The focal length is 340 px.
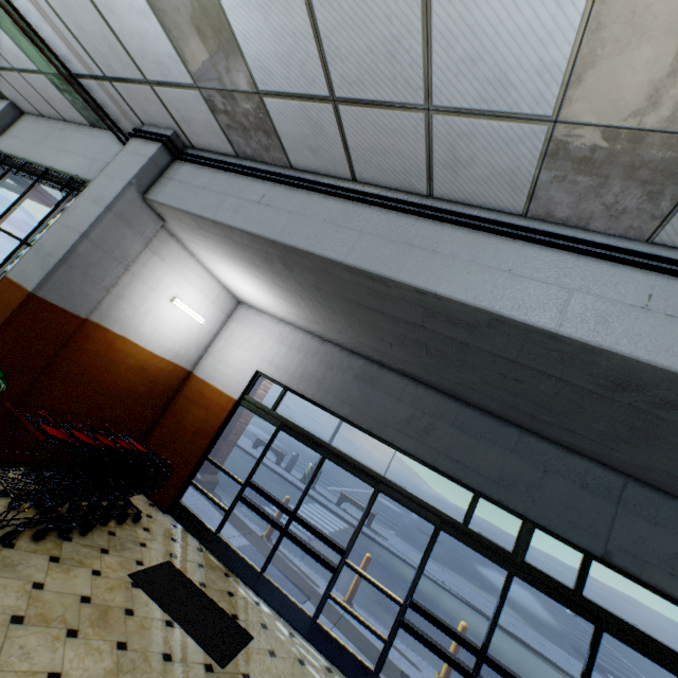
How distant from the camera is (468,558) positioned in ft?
82.0

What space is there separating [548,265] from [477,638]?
36.1 feet

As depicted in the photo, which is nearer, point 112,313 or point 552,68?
point 552,68

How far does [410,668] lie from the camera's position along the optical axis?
5504mm

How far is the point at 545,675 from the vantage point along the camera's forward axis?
9.38 meters

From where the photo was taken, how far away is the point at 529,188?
2748 mm

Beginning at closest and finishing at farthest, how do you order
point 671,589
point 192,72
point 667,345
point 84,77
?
point 667,345
point 192,72
point 671,589
point 84,77

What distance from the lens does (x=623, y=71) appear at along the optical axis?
1.87 meters

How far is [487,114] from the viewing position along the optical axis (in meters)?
2.42

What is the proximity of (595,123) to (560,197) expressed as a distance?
2.00ft

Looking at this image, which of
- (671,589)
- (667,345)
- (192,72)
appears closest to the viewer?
(667,345)

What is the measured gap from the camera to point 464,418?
5262mm

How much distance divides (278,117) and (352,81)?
107cm

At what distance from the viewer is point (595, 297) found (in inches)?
101

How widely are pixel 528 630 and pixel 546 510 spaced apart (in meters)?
12.8

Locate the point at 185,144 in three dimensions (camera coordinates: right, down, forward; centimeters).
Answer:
(-219, -278, 484)

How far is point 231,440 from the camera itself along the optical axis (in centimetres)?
834

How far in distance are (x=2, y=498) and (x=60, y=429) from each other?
1.38 meters

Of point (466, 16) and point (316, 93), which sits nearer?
point (466, 16)

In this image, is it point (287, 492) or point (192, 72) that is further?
point (287, 492)

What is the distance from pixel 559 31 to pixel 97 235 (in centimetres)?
500

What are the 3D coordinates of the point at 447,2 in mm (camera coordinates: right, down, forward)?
(638, -1977, 1992)

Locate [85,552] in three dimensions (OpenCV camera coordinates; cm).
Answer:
(-296, 249, 396)
